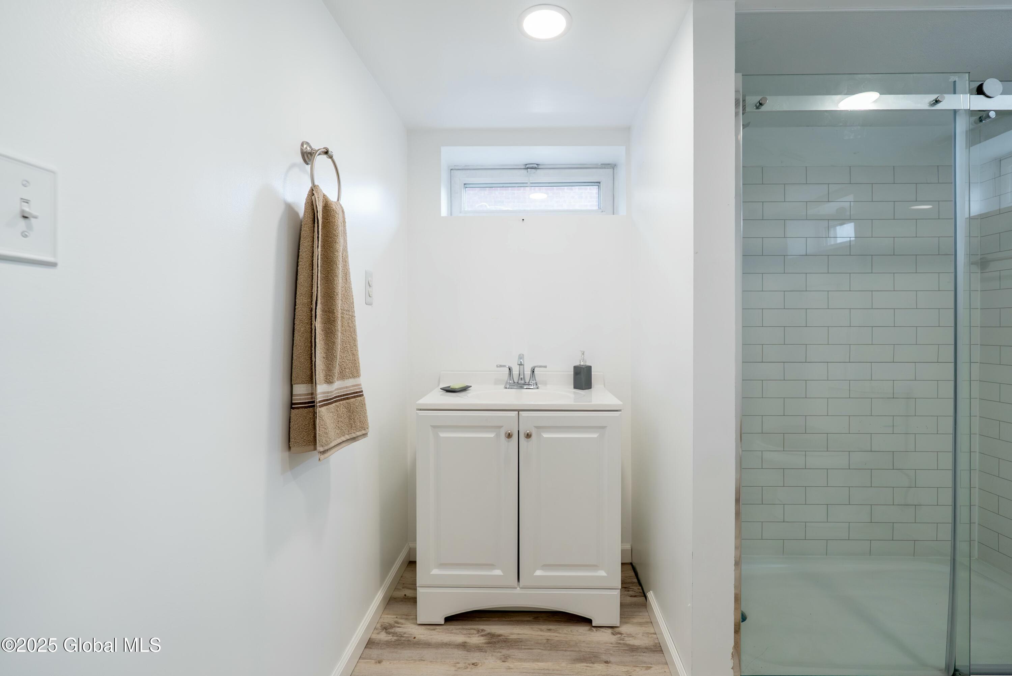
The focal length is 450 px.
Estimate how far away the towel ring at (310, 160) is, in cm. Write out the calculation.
Edges: (302, 141), (339, 201)
Physical size ≈ 18.1 cm
Size in the image = √((339 − 302)² + (201 − 141)²) = 70 px
Depth = focal length × physical size ÷ size in the image = 450 × 18.1 ÷ 70 = 116.4 cm
